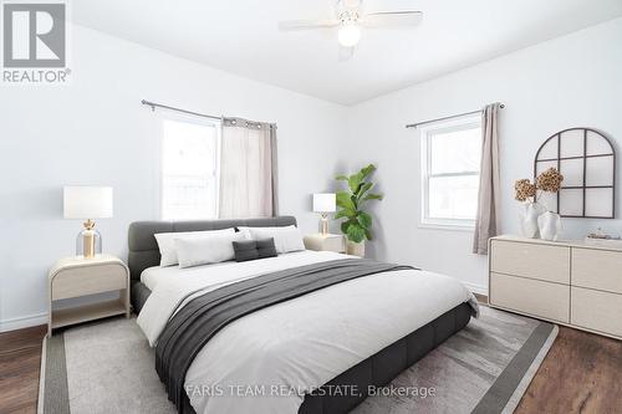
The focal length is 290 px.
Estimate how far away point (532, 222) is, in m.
2.932
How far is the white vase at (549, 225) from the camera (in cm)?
276.4
